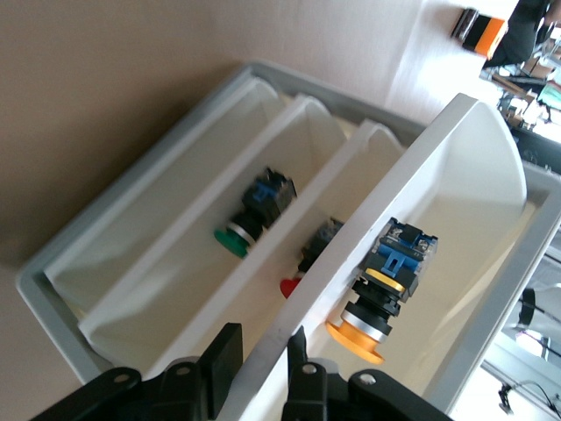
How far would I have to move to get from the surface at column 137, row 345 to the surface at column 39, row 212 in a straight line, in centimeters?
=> 12.6 cm.
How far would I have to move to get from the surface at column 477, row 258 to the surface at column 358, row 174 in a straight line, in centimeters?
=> 11.4 cm.
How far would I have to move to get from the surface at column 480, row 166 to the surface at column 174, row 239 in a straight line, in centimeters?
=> 21.6 cm.
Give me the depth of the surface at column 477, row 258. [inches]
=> 10.4 in.
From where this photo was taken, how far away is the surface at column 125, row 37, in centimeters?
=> 24.0 cm.
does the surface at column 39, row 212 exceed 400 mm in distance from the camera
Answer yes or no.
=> No.
